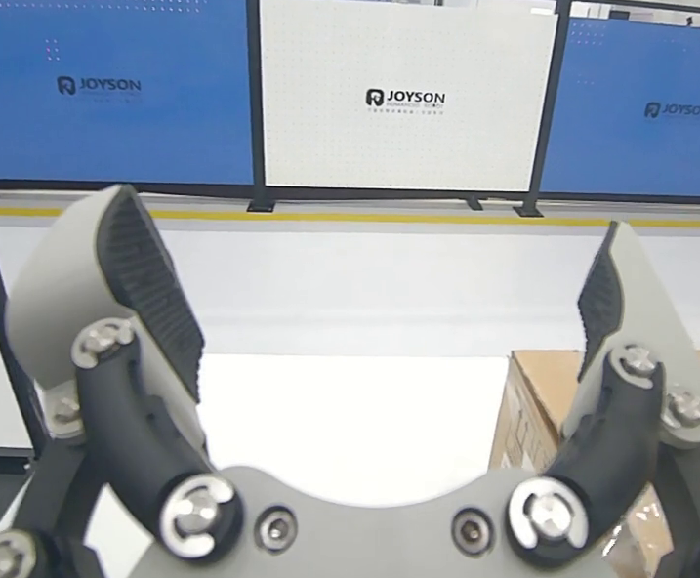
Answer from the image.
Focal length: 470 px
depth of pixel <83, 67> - 2.04 metres
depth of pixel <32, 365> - 0.09 metres
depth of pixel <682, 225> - 2.45 metres
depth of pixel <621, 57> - 2.05 metres
